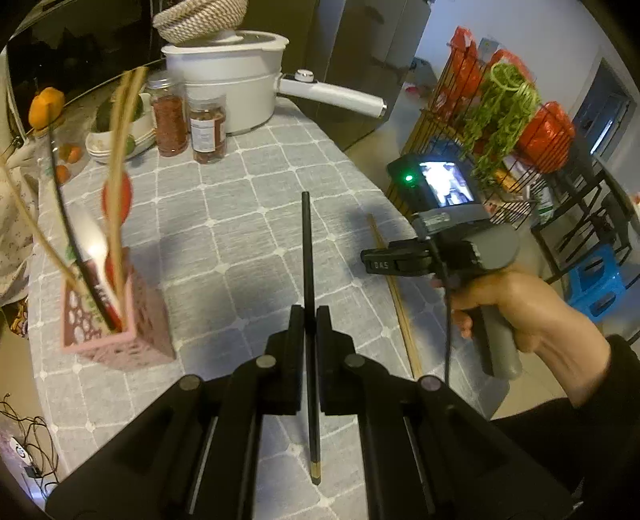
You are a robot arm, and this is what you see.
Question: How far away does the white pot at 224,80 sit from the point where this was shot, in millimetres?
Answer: 298 mm

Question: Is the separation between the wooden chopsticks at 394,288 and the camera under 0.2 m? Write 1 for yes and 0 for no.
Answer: 0

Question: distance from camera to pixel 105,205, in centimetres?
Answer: 12.1 cm

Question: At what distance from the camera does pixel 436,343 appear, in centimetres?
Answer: 25.5 cm

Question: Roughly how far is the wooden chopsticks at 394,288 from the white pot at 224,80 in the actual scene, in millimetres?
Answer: 391 mm

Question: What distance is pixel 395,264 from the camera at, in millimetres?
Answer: 198 mm

